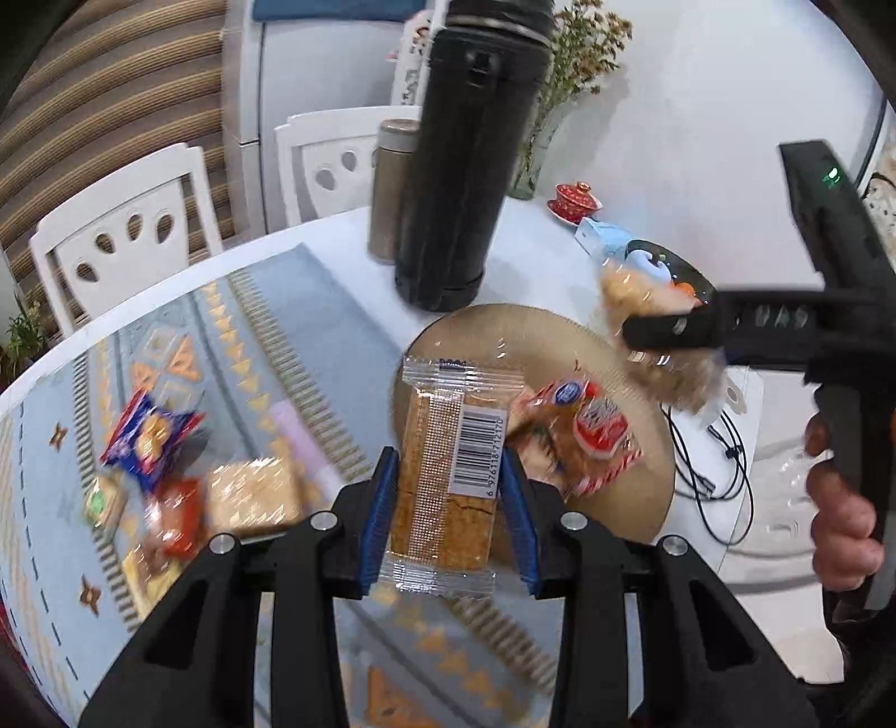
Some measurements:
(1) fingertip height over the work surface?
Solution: 6.6 inches
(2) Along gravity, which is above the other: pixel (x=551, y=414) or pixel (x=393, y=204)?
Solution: pixel (x=393, y=204)
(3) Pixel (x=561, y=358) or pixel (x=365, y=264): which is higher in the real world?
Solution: pixel (x=561, y=358)
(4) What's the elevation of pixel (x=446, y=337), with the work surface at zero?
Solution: 2.5 inches
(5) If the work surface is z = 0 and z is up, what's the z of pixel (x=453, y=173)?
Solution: 7.5 inches
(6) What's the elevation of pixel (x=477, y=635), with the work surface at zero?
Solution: 0.0 inches
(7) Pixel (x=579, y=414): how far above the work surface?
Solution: 2.8 inches
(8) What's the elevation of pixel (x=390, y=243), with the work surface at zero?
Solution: 1.3 inches
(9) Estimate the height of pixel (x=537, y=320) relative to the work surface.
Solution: 2.5 inches
